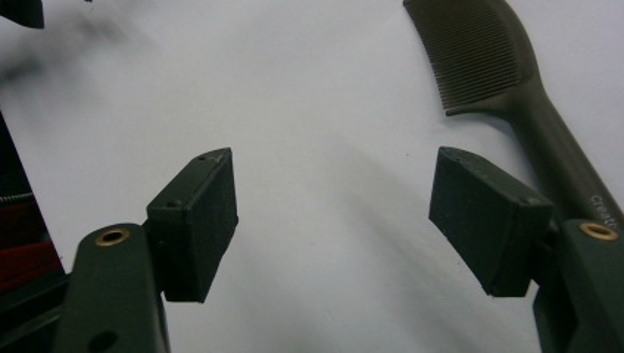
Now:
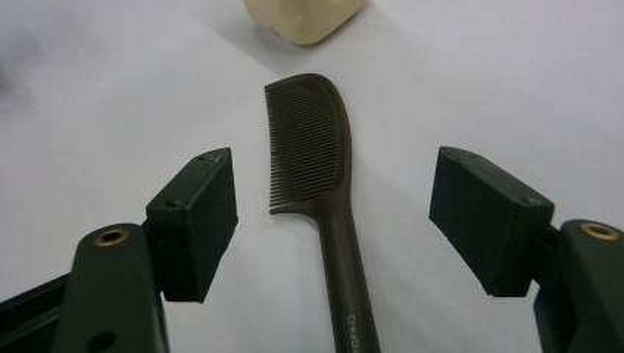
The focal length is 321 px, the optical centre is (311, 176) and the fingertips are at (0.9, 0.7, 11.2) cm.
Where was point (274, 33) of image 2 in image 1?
out of view
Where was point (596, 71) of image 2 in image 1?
out of view
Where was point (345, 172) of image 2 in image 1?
[531, 66]
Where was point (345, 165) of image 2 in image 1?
[529, 59]
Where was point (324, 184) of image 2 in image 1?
[505, 81]
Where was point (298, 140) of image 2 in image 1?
[458, 45]
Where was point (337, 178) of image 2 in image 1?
[523, 73]
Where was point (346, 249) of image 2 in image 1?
[558, 138]
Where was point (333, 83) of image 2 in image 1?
out of view
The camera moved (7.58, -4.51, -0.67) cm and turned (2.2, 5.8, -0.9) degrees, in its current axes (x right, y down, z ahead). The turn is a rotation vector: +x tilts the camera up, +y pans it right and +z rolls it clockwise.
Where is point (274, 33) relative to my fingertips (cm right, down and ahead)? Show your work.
Same point in image 1: out of view, so can't triangulate
Depth by eye ≈ 25.4 cm
Right of the camera = (x - centre x) × depth / focal length = (274 - 311) × 25.4 / 321 = -2.9 cm
Down from the camera = (y - centre y) × depth / focal length = (33 - 176) × 25.4 / 321 = -11.3 cm
Offset = (right, down, depth) - fingertips = (-2.9, -11.3, 25.4) - (0.9, 0.7, 11.2) = (-3.8, -12.0, 14.2) cm
Is that point where the fingertips would close? no
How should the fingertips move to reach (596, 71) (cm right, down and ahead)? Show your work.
Same point in image 1: out of view, so can't triangulate
Depth by eye ≈ 19.0 cm
Right of the camera ≈ 17.0 cm
Down from the camera ≈ -6.3 cm
Offset = (right, down, depth) - fingertips = (17.0, -6.3, 19.0) - (0.9, 0.7, 11.2) = (16.1, -7.0, 7.8) cm
Is that point where the fingertips would close? no
